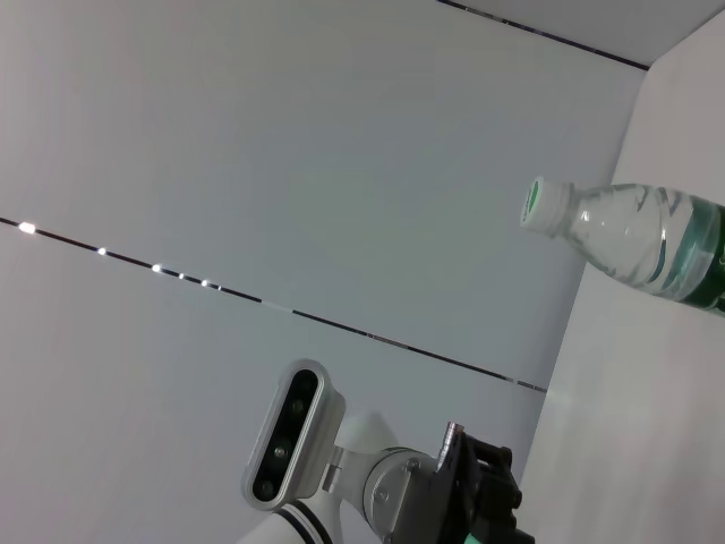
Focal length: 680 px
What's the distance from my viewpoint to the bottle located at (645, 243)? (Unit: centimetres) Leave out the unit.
37.4
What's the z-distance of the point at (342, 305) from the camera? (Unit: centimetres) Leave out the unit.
82.2
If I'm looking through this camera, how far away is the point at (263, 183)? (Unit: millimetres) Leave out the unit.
814
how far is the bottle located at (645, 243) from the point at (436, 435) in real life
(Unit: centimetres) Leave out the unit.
50.5
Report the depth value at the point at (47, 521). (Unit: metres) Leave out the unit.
0.812
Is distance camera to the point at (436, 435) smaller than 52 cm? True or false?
False.
